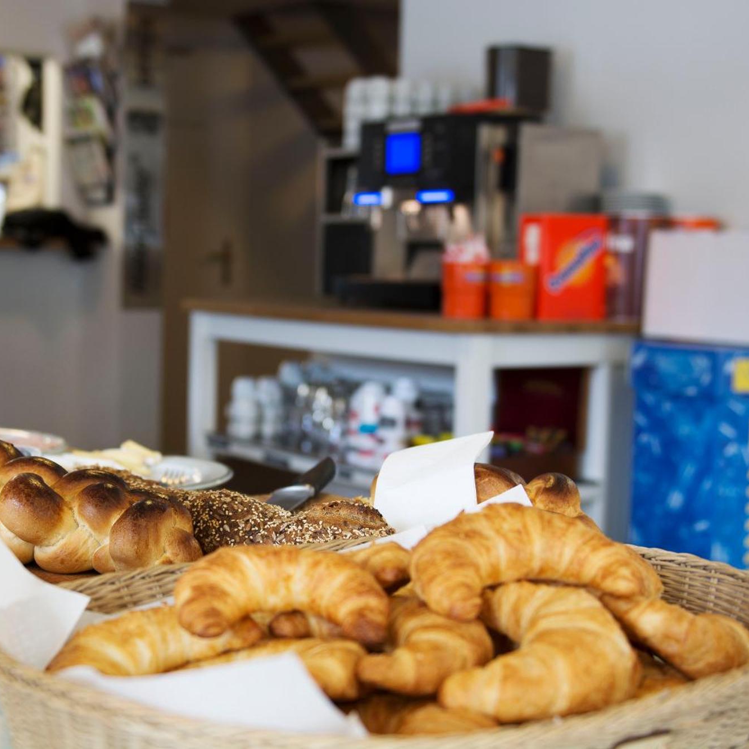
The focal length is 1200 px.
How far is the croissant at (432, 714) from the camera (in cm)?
58.7
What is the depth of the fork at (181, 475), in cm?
140.8
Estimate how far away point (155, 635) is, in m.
0.646
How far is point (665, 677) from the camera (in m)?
0.655
